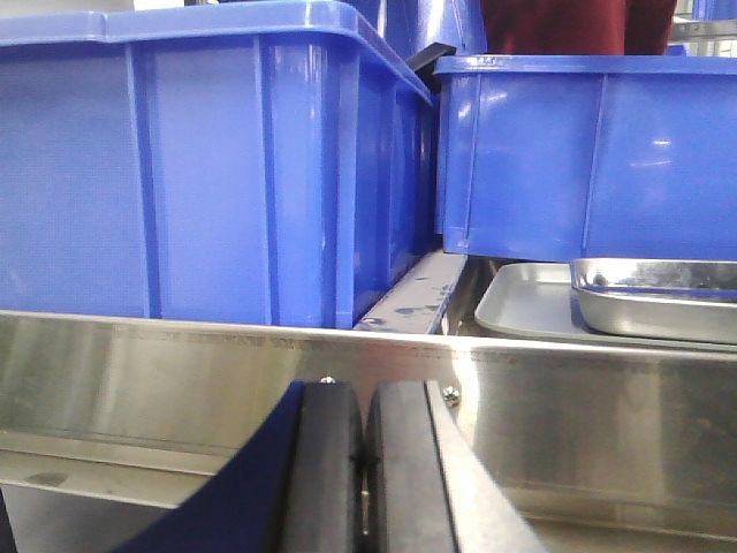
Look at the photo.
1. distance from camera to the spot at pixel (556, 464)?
0.236 meters.
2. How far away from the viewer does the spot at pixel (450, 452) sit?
0.084 meters.
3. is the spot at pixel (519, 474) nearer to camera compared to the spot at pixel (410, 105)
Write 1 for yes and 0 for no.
1
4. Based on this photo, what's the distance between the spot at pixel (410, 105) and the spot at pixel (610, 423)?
0.294 meters.
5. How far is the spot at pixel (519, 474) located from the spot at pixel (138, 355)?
0.185 meters.
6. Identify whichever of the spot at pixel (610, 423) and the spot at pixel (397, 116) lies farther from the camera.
The spot at pixel (397, 116).
